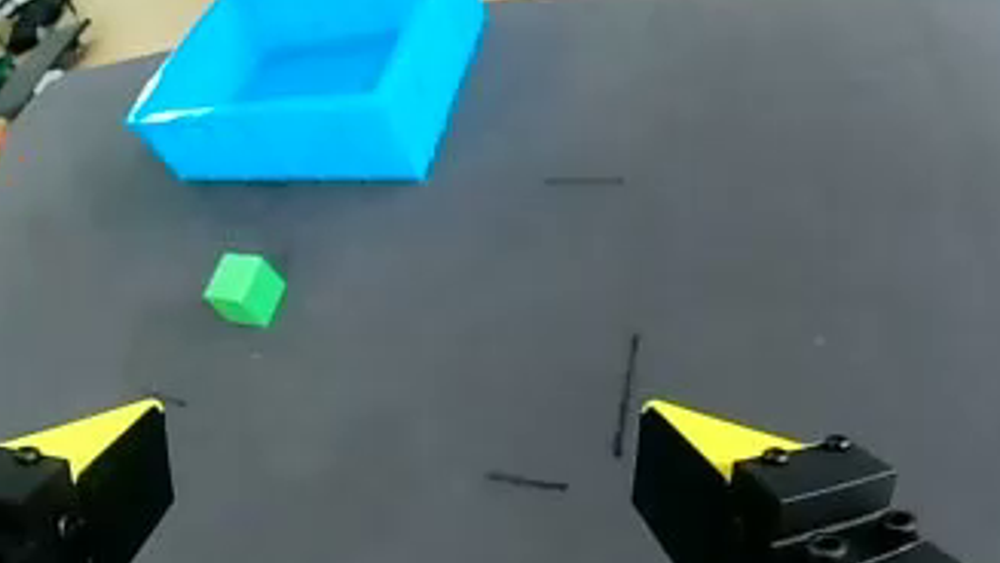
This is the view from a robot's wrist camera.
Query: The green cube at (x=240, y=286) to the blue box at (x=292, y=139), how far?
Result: roughly 10 centimetres
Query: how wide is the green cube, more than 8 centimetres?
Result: no
